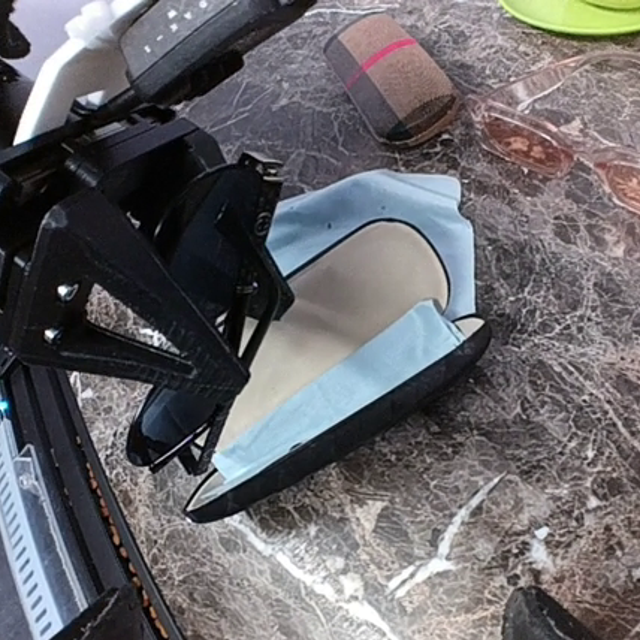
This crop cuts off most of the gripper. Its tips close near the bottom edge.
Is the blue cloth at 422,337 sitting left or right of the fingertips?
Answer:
Right.
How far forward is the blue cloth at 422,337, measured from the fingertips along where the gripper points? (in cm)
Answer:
About 15.4 centimeters.
